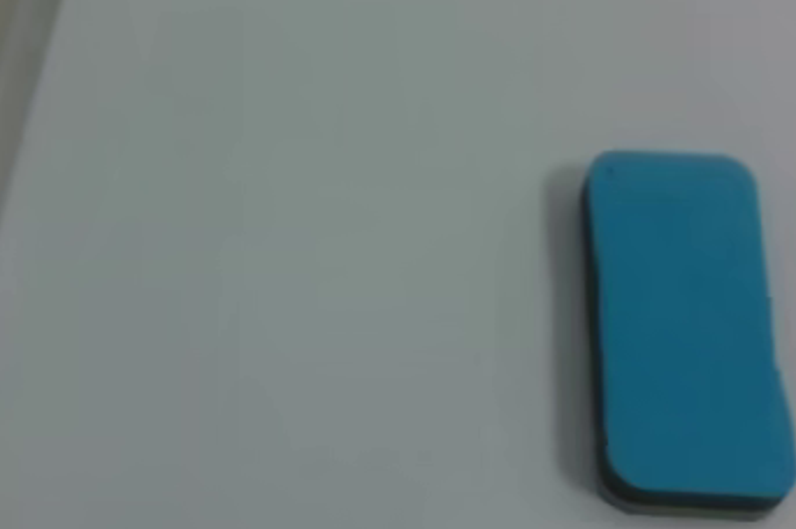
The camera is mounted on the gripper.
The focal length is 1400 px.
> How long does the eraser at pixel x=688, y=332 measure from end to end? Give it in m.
Approx. 0.103 m
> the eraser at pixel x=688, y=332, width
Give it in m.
Approx. 0.047 m
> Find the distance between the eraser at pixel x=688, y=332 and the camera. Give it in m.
Approx. 0.372 m
